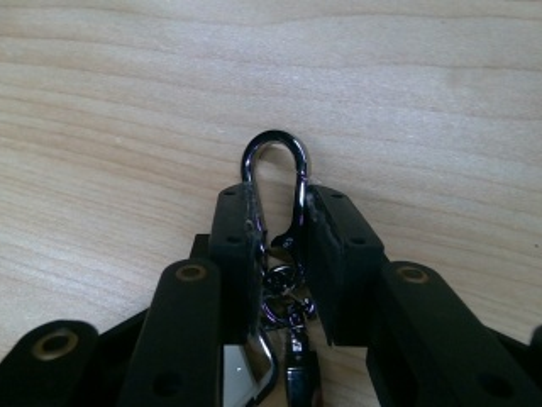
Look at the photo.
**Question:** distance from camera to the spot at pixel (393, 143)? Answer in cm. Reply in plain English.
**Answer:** The depth is 11.3cm.

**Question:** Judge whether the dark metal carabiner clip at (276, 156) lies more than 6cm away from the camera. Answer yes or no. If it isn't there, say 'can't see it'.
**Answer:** Yes.

